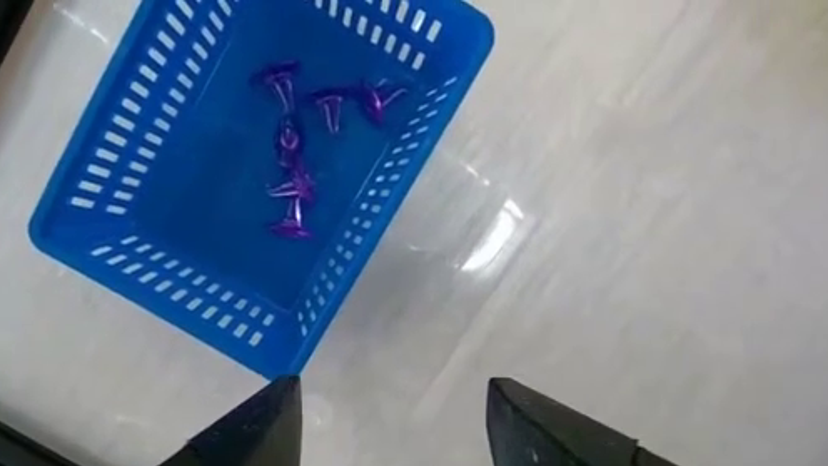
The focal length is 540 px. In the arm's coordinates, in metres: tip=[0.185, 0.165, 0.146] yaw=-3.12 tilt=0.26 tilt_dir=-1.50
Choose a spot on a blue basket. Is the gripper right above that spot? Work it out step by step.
Blue basket: pixel (154, 214)
Spot straight below the gripper: (374, 318)
Gap right in the picture ≈ -0.099 m
Gap up in the picture ≈ 0.049 m
Picture right, in the arm's axes = (cos(yaw), sin(yaw)) = (cos(-3.12), sin(-3.12)) = (-1.000, -0.022)
Picture up, in the arm's axes = (-sin(yaw), cos(yaw)) = (0.022, -1.000)
Move = gap right · picture right + gap up · picture up = -0.099 · (-1.000, -0.022) + 0.049 · (0.022, -1.000) = (0.100, -0.047) m
Goal = tip + move = (0.185, 0.165) + (0.100, -0.047) = (0.285, 0.118) m
Length of the move = √(0.100² + (-0.047)²) = 0.110 m
Lined up (within 0.02 m)? 0.110 ≥ 0.02, so no
